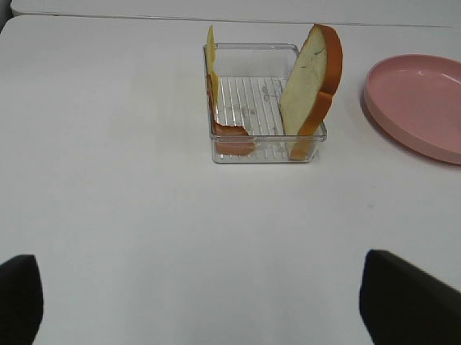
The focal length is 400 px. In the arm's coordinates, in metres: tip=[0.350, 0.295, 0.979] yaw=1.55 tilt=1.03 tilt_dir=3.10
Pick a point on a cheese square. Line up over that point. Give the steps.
Cheese square: at (210, 48)
Going straight down, the gripper lands: below the picture
Offset right in the picture ≈ 0.024 m
Offset up in the picture ≈ 0.402 m
Picture right, in the arm's axes = (cos(yaw), sin(yaw)) = (cos(1.55), sin(1.55)) = (0.021, 1.000)
Picture up, in the arm's axes = (-sin(yaw), cos(yaw)) = (-1.000, 0.021)
Move = offset right × picture right + offset up × picture up = 0.024 × (0.021, 1.000) + 0.402 × (-1.000, 0.021) = (-0.401, 0.032) m
Goal = tip + move = (0.350, 0.295) + (-0.401, 0.032) = (-0.051, 0.327) m
Distance to move = √((-0.401)² + 0.032²) = 0.402 m
Lined up to begin with (within 0.02 m)? 0.402 ≥ 0.02, so no
